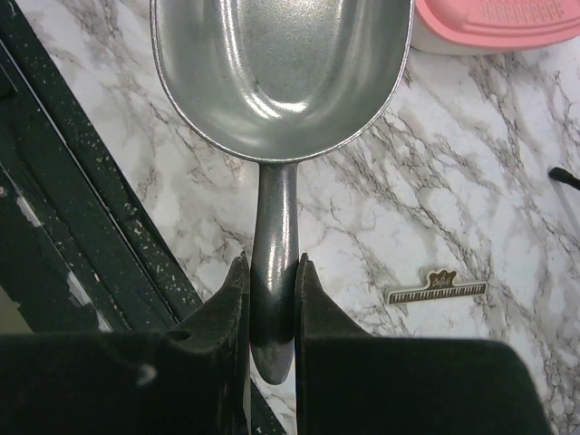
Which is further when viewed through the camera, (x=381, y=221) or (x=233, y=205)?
(x=381, y=221)

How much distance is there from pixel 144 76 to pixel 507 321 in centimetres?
57.8

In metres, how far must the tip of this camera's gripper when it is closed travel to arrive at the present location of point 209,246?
0.281

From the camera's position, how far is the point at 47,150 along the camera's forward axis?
38.2 centimetres

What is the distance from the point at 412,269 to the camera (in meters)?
0.472

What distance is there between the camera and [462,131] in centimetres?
50.0

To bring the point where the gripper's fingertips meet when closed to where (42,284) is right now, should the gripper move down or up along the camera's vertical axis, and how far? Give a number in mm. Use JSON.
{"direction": "down", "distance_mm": 49}

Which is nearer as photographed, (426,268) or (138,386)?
(138,386)

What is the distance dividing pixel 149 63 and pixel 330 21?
1.119 feet

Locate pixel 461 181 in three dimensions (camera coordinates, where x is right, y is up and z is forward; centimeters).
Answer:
(23.7, 5.3, 49.6)

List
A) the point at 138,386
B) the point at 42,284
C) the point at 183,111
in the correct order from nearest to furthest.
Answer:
the point at 138,386, the point at 183,111, the point at 42,284

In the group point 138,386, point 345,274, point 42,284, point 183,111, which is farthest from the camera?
point 345,274

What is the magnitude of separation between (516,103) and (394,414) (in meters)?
0.620

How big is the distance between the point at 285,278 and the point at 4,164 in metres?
0.391

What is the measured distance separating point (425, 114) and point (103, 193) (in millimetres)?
421

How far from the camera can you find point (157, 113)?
40.9cm

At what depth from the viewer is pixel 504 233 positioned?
0.508 meters

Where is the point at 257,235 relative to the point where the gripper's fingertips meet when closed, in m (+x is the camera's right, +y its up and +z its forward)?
(-0.007, 0.014, -0.016)

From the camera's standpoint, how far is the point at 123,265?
0.393m

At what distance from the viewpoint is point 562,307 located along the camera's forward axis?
1.721 feet

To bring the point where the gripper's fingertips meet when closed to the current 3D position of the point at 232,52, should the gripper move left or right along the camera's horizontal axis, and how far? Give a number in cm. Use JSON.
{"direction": "left", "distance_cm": 1.8}

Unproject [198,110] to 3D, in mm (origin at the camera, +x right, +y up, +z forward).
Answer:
(-33, 38, 124)

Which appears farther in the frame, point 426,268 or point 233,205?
point 426,268

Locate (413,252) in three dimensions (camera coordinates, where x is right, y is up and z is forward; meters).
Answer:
(0.162, -0.044, 0.473)

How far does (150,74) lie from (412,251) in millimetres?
392

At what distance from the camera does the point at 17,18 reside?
0.383 m

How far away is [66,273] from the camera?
0.377 metres
